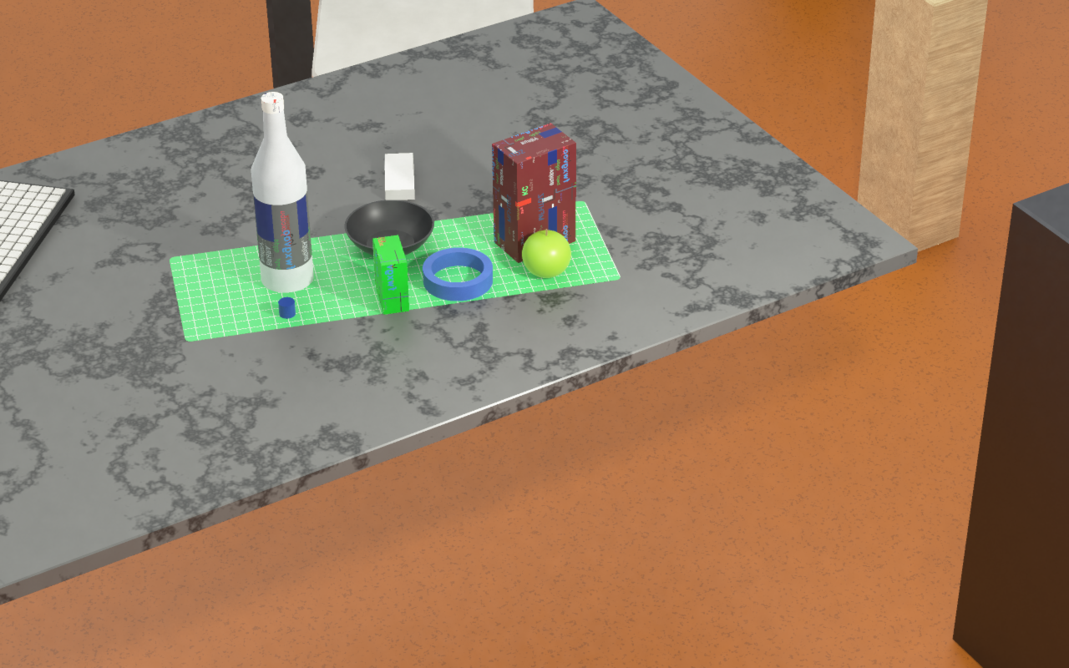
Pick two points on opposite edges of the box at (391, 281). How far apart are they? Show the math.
Real size ≈ 10.7 cm
Endpoints: (389, 236), (393, 312)
Size in pixels = √((393 − 389)² + (312 − 236)²) = 76 px
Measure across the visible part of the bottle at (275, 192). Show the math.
Real size ≈ 7.4 cm
Endpoints: (253, 194), (307, 190)
Size in pixels = √((307 − 253)² + (194 − 190)²) = 54 px
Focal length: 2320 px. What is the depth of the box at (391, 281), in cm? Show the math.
Depth = focal length × real size ÷ size in pixels = 2320 × 10.7 ÷ 76 = 326.6 cm
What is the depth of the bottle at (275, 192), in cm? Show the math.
Depth = focal length × real size ÷ size in pixels = 2320 × 7.4 ÷ 54 = 317.9 cm
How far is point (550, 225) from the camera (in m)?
3.374
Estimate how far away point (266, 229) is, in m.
3.262
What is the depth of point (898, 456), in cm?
428.8
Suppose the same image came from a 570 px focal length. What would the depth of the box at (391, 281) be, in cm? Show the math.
Depth = focal length × real size ÷ size in pixels = 570 × 10.7 ÷ 76 = 80.2 cm
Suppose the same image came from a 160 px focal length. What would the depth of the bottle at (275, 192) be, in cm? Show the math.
Depth = focal length × real size ÷ size in pixels = 160 × 7.4 ÷ 54 = 21.9 cm
